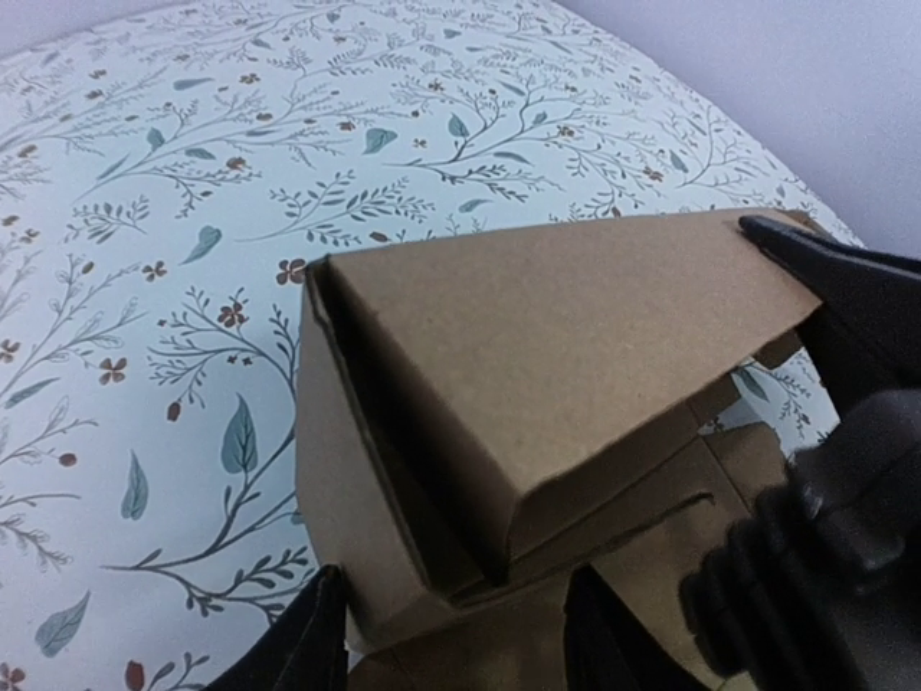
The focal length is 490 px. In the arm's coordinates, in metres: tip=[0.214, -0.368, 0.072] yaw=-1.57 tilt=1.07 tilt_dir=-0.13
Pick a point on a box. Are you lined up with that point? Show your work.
Box: at (504, 385)
Spot straight below the gripper: (409, 612)
Error right in the picture ≈ -0.008 m, after correcting for the viewing angle (in raw pixels, the point is right of the landing spot)
Error up in the picture ≈ 0.016 m
Picture right, in the arm's axes = (cos(yaw), sin(yaw)) = (cos(-1.57), sin(-1.57)) = (0.001, -1.000)
Picture up, in the arm's axes = (-sin(yaw), cos(yaw)) = (1.000, 0.001)
Move = error right * picture right + error up * picture up = -0.008 * (0.001, -1.000) + 0.016 * (1.000, 0.001) = (0.016, 0.008) m
Goal = tip + move = (0.214, -0.368) + (0.016, 0.008) = (0.230, -0.360) m
Length of the move = sqrt(0.016^2 + 0.008^2) = 0.018 m
Lined up (within 0.02 m)? 0.018 < 0.02, so yes
